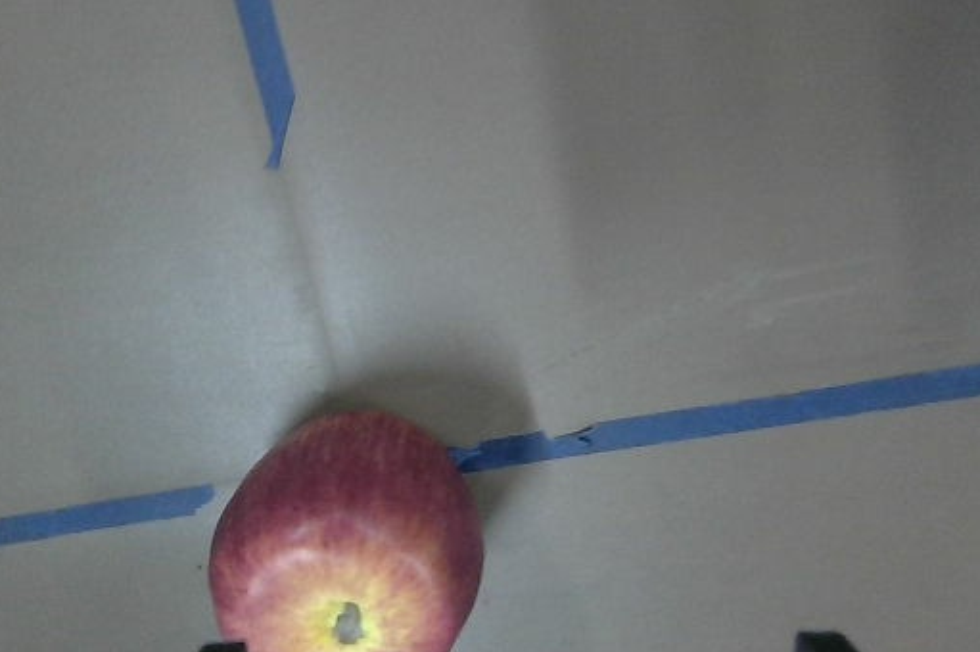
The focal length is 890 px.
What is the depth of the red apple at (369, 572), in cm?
23.5
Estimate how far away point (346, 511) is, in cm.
22.8
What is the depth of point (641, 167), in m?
0.243
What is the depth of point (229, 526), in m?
0.237
